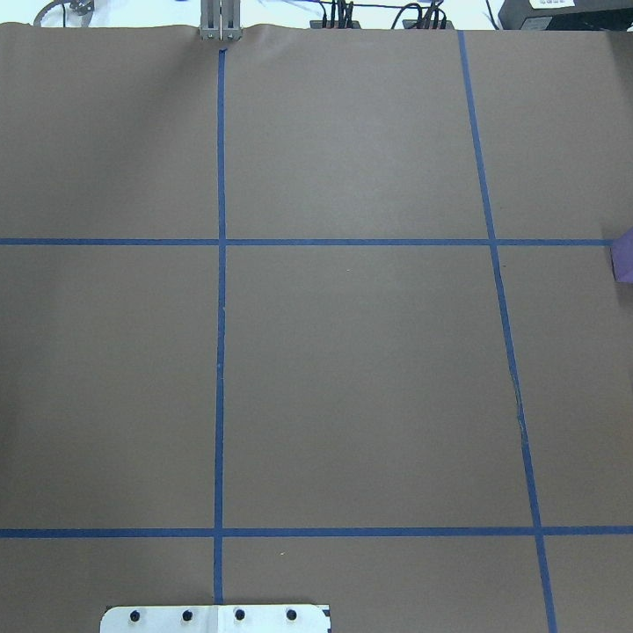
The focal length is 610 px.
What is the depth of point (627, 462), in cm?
79.4
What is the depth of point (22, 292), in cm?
86.6
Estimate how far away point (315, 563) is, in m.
0.75
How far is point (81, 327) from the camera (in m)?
0.85
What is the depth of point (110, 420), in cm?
80.9
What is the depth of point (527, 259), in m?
0.90
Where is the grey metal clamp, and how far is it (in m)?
(83, 9), 1.185 m
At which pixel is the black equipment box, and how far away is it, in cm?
(624, 16), 115.4 cm
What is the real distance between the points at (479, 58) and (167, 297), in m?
0.67
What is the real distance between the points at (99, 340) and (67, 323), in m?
0.05
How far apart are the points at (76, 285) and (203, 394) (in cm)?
24.2
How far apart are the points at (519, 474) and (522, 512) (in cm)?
4.7
